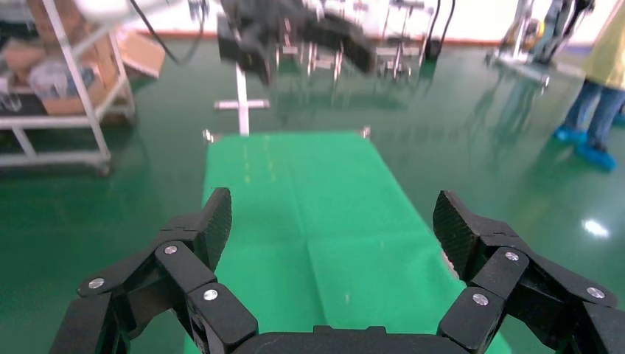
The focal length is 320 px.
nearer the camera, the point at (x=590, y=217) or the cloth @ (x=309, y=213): the cloth @ (x=309, y=213)
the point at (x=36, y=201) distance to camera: 1.57m
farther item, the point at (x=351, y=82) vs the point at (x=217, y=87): the point at (x=351, y=82)
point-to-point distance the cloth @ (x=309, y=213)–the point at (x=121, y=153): 1.56m
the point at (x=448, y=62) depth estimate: 3.52m
